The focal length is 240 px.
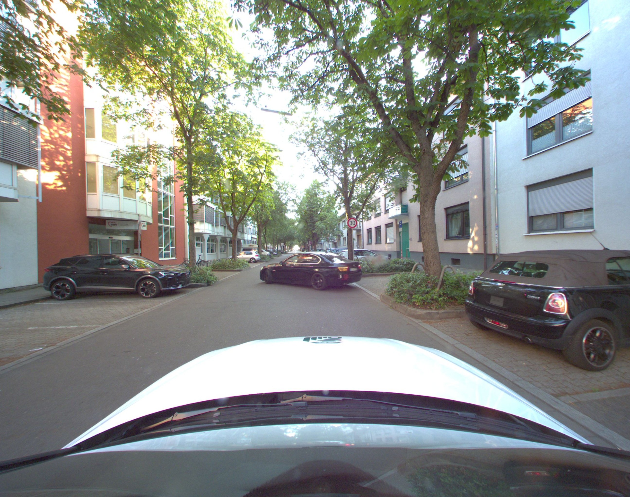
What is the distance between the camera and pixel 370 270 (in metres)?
12.9

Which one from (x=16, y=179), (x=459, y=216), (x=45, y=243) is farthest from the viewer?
(x=459, y=216)

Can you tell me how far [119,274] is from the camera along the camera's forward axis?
8.10 meters

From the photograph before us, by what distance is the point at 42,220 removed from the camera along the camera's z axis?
10.2 meters

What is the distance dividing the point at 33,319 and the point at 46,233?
7264mm

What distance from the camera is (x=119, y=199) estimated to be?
1325cm

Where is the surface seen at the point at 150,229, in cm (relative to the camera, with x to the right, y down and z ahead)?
(-1276, -132, 1778)

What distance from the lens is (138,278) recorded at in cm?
808

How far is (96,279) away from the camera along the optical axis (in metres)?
8.08

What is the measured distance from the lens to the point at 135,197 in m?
16.7

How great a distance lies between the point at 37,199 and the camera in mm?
8662

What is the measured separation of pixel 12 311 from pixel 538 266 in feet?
39.8

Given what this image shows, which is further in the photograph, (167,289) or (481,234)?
(481,234)

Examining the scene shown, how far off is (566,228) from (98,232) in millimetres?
25260

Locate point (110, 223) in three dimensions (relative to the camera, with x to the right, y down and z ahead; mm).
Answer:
(-12113, -1372, 13678)

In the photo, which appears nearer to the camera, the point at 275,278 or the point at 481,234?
the point at 275,278

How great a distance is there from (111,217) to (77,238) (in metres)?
1.77

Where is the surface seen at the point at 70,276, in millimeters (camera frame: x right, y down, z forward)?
(-8347, 972, 7910)

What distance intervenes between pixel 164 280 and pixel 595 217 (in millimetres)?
13975

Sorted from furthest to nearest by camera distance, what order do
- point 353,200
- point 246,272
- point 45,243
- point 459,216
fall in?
point 246,272
point 353,200
point 459,216
point 45,243

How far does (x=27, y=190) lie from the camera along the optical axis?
30.9 ft

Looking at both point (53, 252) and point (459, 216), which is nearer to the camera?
point (53, 252)

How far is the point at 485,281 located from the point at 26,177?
15810 mm
